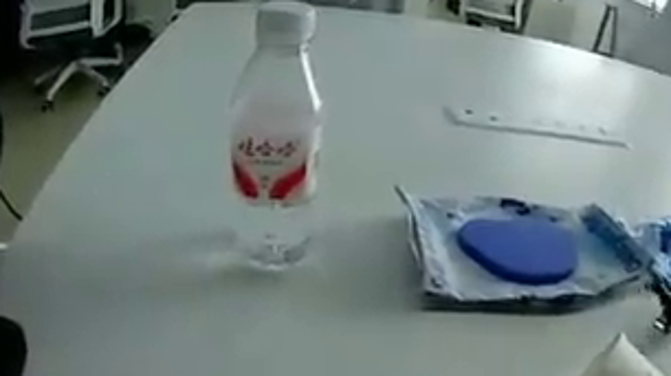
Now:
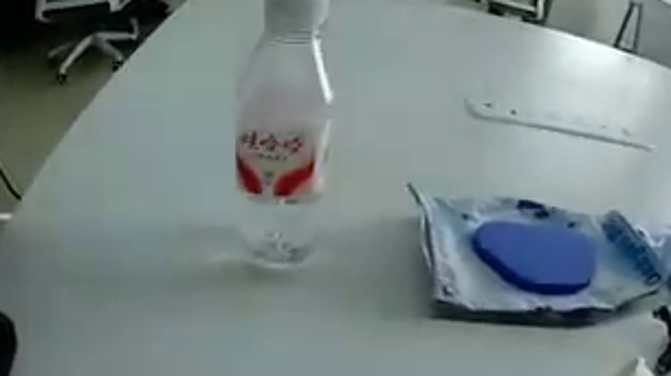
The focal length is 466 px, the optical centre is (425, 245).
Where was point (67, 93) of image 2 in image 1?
[55, 119]
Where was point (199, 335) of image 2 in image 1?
[202, 333]
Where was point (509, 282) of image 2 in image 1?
[494, 274]
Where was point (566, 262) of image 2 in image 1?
[549, 254]
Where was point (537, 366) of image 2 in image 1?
[525, 350]
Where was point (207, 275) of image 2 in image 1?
[208, 279]
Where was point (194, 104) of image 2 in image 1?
[186, 121]
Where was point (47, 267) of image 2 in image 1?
[52, 277]
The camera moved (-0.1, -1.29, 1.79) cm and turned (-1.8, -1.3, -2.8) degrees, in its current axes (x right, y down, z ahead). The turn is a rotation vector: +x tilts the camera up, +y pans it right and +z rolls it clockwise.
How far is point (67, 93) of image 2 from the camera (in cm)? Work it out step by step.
In image 1: (55, 119)
Lens distortion: too large to triangulate
Estimated depth ≈ 170.1 cm
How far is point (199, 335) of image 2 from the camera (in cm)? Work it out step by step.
In image 1: (202, 333)
Lens distortion: too large to triangulate
Estimated depth ≈ 24.4 cm
